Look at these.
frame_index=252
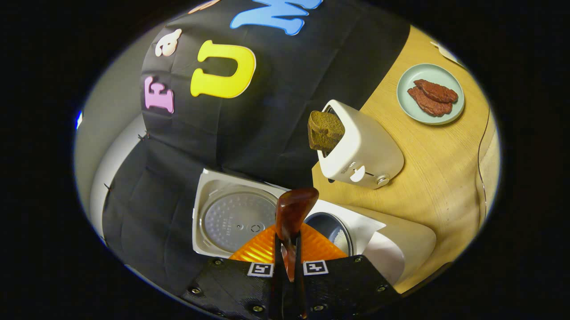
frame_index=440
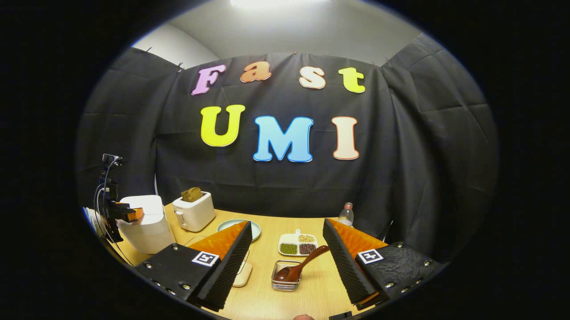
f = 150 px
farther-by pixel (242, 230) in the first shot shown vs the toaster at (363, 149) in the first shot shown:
5.0 cm
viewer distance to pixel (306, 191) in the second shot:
81.8 cm
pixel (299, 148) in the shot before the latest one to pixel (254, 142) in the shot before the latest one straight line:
21.6 cm
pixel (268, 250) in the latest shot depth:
45.1 cm
